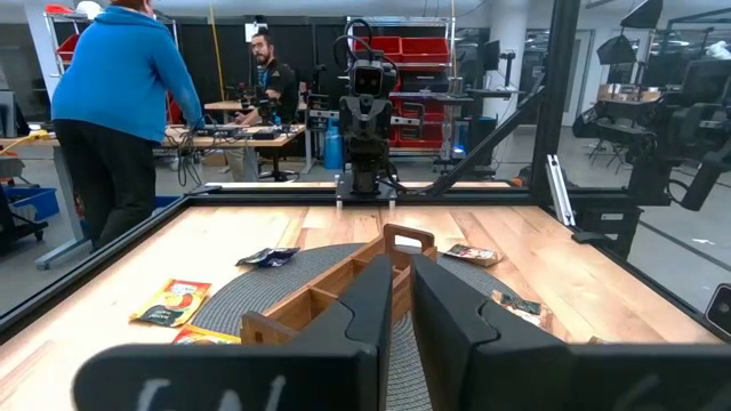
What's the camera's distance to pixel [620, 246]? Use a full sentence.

The distance from the camera to pixel [620, 246] comes out to 78.1 cm.

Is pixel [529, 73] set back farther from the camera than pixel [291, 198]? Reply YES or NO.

YES

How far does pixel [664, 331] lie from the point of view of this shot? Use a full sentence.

Pixel [664, 331] sits 38.4 cm from the camera.

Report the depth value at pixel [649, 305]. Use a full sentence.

Pixel [649, 305] has a depth from the camera of 42.9 cm.

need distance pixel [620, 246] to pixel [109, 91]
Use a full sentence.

Taking depth into account, pixel [620, 246] and pixel [109, 91] are 190.3 cm apart.

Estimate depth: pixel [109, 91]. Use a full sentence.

From where the picture was taken, pixel [109, 91] is about 155.5 cm away.

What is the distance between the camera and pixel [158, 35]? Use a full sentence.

Pixel [158, 35] sits 164.1 cm from the camera.

